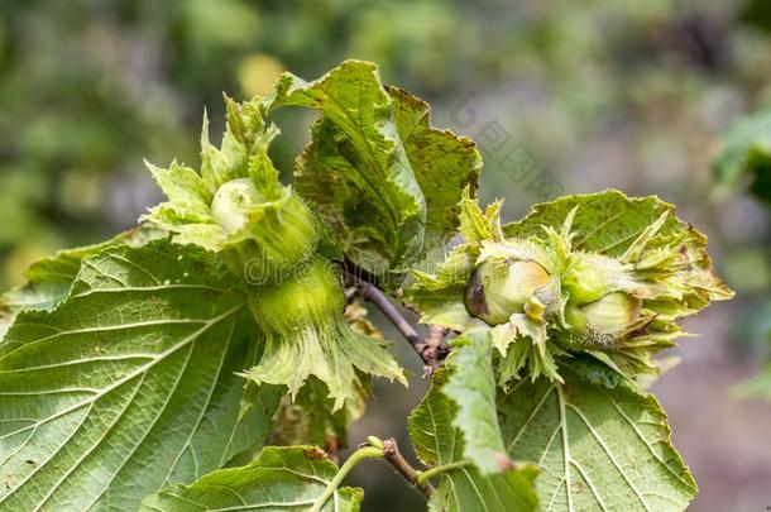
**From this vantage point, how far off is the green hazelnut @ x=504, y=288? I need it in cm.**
28.7 cm

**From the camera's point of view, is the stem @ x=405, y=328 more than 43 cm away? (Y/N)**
N

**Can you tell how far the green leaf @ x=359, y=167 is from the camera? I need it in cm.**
30.8 cm

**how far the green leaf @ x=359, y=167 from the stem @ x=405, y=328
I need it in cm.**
4.0 cm

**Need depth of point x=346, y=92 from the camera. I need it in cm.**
29.0 cm

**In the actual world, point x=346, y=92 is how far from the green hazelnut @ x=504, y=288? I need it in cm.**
5.1 cm

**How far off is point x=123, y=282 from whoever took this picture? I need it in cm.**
31.2 cm

